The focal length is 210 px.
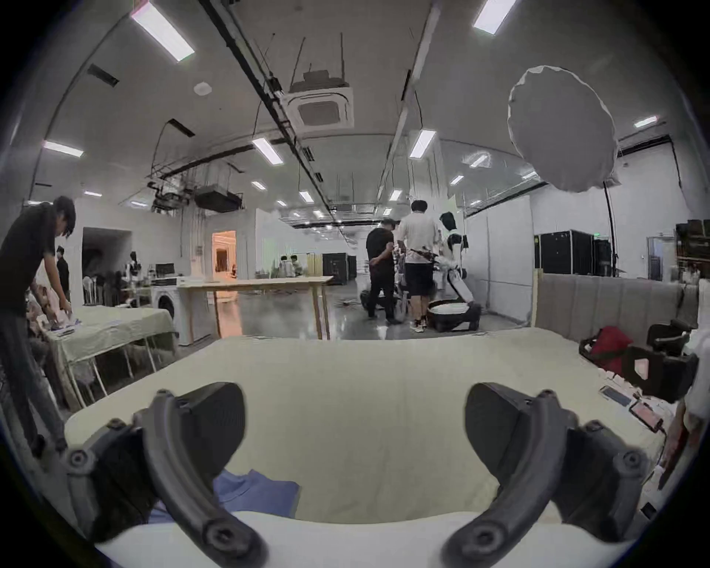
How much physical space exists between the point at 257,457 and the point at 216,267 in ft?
26.816

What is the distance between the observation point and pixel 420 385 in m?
0.639

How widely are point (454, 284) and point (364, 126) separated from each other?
17.034 feet

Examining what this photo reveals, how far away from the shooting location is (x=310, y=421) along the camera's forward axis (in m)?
0.478

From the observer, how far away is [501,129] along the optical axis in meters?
4.088

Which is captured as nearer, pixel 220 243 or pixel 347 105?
pixel 347 105

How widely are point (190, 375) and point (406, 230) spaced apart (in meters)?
2.686

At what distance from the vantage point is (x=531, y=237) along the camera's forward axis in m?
2.071

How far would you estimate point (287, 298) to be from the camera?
5.985 m

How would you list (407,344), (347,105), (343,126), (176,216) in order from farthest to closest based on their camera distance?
(176,216) → (343,126) → (347,105) → (407,344)

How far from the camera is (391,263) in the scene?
115.77 inches

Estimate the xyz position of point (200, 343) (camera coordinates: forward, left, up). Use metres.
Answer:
(2.057, 1.894, -0.724)

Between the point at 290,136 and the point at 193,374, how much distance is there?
496.4cm

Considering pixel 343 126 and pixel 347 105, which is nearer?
pixel 347 105

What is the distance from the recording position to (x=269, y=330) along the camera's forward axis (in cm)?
307.6

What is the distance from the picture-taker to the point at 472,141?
5124mm

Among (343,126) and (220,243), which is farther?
(220,243)

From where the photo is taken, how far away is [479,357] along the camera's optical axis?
30.99 inches

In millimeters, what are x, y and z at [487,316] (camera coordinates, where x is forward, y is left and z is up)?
(2936, -2137, -518)

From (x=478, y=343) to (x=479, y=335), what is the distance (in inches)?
6.12

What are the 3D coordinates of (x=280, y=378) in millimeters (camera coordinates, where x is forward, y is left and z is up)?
(713, 281, -355)

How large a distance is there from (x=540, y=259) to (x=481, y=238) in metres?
1.790

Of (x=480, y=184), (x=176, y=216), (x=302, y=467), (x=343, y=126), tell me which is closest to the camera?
(x=302, y=467)
